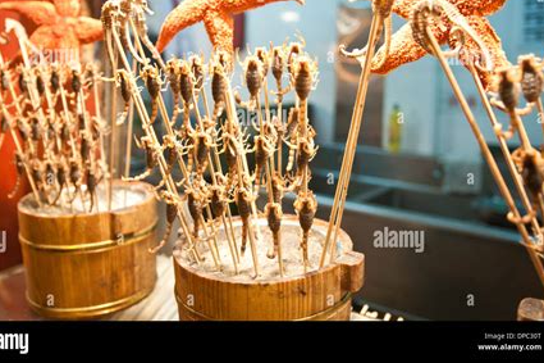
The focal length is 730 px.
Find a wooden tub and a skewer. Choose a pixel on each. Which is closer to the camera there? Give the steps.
Wooden tub: at (90, 255), depth ≈ 65.5 cm
Skewer: at (350, 145), depth ≈ 53.5 cm
Depths: 53.5 < 65.5
Closer to the camera: skewer
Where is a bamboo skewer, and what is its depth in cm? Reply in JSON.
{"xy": [488, 159], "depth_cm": 48.2}
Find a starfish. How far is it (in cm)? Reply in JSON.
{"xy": [58, 17], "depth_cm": 72.8}
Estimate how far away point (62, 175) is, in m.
0.683
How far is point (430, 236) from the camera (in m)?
0.704
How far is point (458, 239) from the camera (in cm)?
70.0
